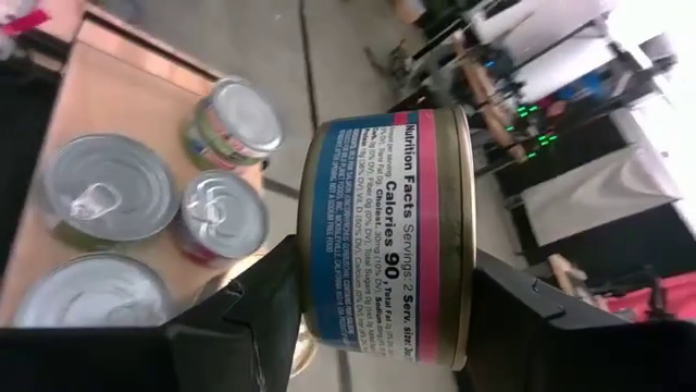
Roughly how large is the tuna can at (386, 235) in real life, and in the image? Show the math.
True size ~ 6.8 cm
Opposite edges: (386, 114), (386, 355)
Apparent size = 355 - 114 = 241 px
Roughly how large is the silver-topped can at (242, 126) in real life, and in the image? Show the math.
True size ~ 7.5 cm
Opposite edges: (208, 96), (271, 151)
Apparent size = sqrt((271 - 208)**2 + (151 - 96)**2) = 84 px
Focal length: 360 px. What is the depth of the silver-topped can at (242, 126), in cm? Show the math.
Distance from the camera = focal length * true size / apparent size = 360 * 7.5 / 84 = 32.1 cm
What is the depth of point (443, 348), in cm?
9.0
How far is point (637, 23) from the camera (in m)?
3.57
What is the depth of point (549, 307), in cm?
6.4
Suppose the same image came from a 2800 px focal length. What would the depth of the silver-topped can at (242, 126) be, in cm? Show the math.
Distance from the camera = focal length * true size / apparent size = 2800 * 7.5 / 84 = 250.0 cm
